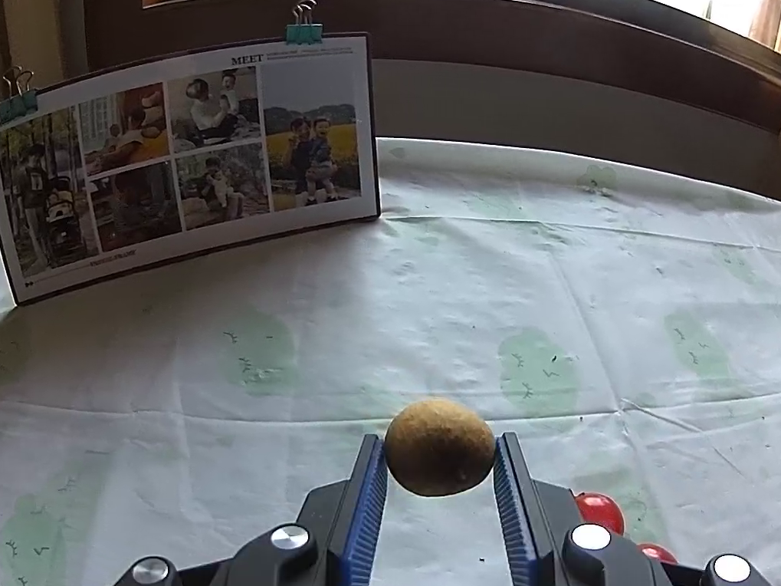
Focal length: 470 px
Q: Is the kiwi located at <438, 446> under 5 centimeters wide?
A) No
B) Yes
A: B
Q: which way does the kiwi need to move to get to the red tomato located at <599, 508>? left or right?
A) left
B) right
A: B
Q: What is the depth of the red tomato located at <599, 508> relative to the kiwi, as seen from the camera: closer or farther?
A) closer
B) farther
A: B
